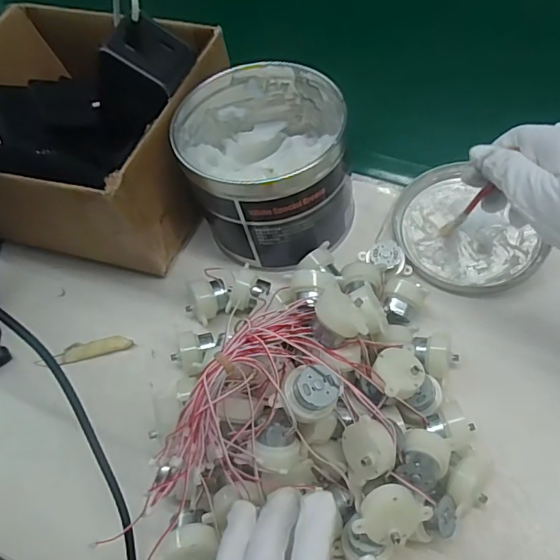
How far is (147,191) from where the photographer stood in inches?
15.13

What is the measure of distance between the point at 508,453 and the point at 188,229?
310 mm

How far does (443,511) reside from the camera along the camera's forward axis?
26.8 cm

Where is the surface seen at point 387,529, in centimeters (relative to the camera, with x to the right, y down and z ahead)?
(6.0, 13.9, 25.5)

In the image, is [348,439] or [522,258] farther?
[522,258]

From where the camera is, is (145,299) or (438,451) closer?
(438,451)

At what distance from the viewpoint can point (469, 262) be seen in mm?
390

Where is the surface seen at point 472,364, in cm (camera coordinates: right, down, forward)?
(14.2, 6.3, 34.1)

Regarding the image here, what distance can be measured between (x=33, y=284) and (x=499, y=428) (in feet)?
1.31

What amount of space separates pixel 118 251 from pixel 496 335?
0.987ft

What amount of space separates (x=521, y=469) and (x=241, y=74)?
0.36m

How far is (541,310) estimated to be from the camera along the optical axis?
0.35m

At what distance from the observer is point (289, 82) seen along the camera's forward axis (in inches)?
16.40

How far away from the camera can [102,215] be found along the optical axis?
0.37m

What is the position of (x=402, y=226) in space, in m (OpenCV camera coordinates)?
(0.108, -0.046, 0.421)

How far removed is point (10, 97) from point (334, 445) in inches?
14.03

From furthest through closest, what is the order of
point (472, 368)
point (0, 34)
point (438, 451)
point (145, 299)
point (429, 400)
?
point (0, 34), point (145, 299), point (472, 368), point (429, 400), point (438, 451)

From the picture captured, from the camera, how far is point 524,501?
0.29 m

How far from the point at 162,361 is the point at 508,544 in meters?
0.28

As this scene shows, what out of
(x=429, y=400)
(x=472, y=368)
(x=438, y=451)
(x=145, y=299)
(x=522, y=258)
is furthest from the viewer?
(x=145, y=299)

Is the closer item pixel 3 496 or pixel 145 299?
pixel 3 496

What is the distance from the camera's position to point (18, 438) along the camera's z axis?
1.251 ft

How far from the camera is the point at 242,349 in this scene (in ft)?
0.90
